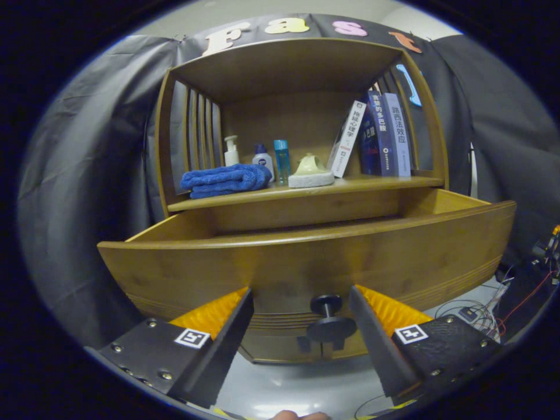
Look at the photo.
Which one is deeper in the image, the surface at (254, 286) or the surface at (369, 85)? Reply in plain English. Depth comparison of the surface at (369, 85) and the surface at (254, 286): the farther is the surface at (369, 85).
The surface at (356, 241) — depth (mm)? Reply in plain English. Judging by eye, the surface at (356, 241) is 129 mm from the camera.
I'd like to know the distance between the surface at (254, 286) and the surface at (406, 261). Measure in mm. Reply in plain English. The estimated distance from the surface at (406, 261) to the surface at (254, 286) is 131 mm.
Which is further off, the surface at (418, 268) or the surface at (237, 315)? Reply in plain English. Between the surface at (418, 268) and the surface at (237, 315), the more distant from the lens is the surface at (418, 268).
How far back from the lens is the surface at (406, 261) (mm)? Reply in plain English. From where the picture was taken, the surface at (406, 261) is about 128 mm away.
Quick one: depth of the surface at (290, 273) (mm)? Reply in plain English. The surface at (290, 273) lies at roughly 139 mm from the camera.
What is the direct line distance between the surface at (356, 241) and the surface at (290, 273) (mm)? Reply in plain English. The straight-line distance between the surface at (356, 241) and the surface at (290, 273) is 58 mm.
